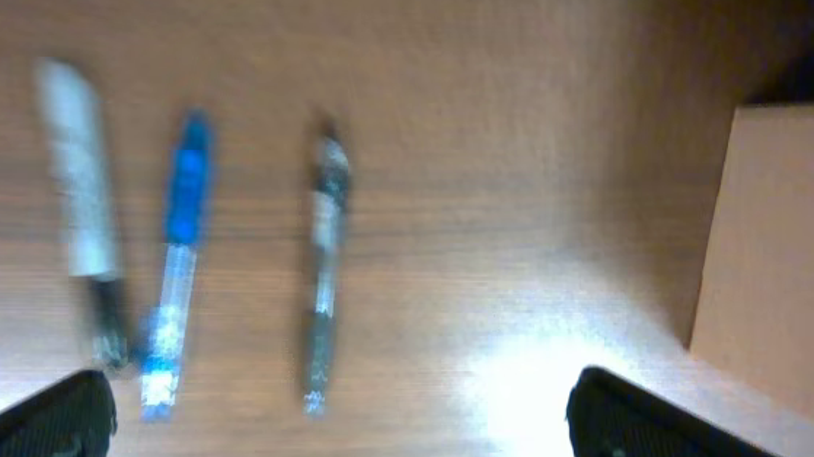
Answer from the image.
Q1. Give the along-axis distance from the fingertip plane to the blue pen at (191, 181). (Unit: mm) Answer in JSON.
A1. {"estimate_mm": 112}

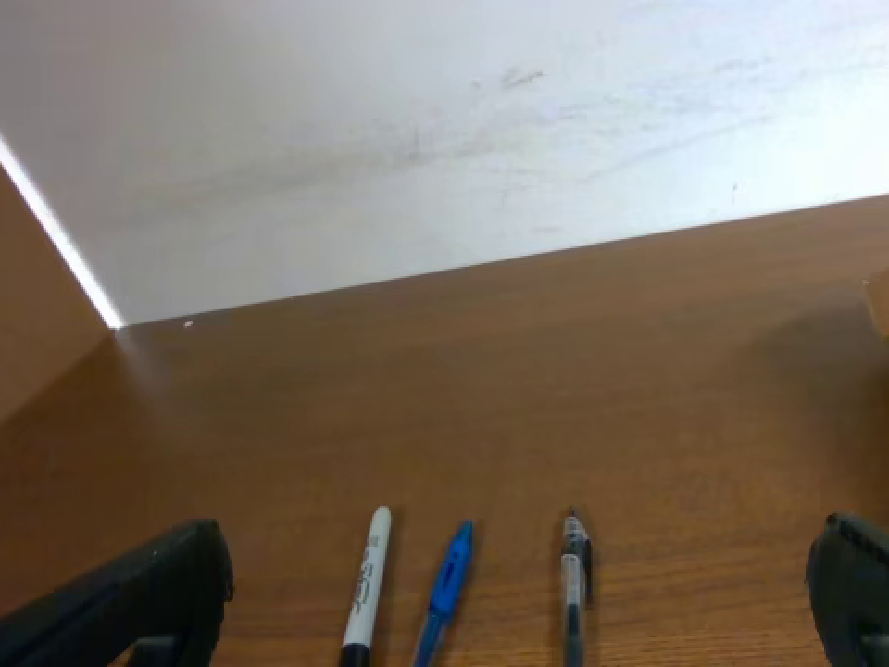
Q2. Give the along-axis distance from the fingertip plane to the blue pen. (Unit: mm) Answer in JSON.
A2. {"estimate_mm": 135}

